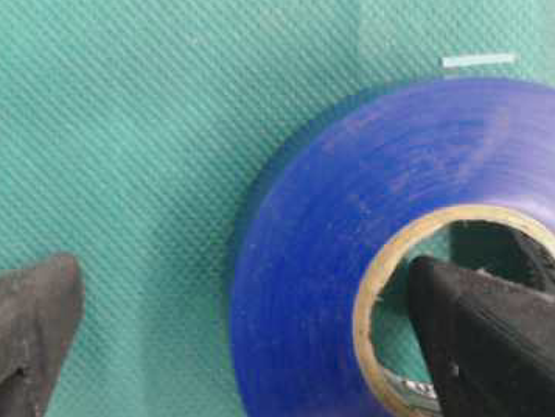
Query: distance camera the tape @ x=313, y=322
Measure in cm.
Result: Maybe 15.5 centimeters.
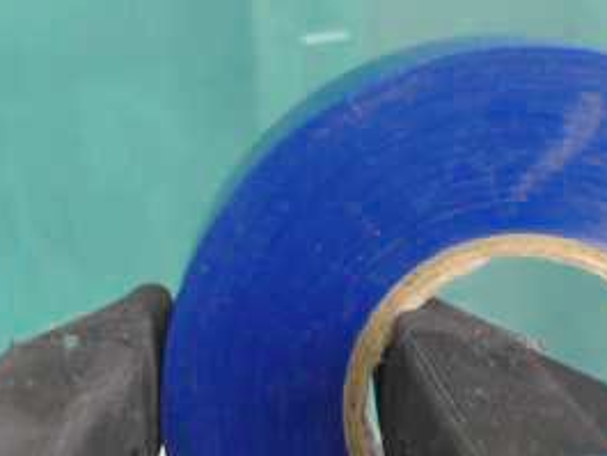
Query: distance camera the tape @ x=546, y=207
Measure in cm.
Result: Maybe 14.6 centimeters.
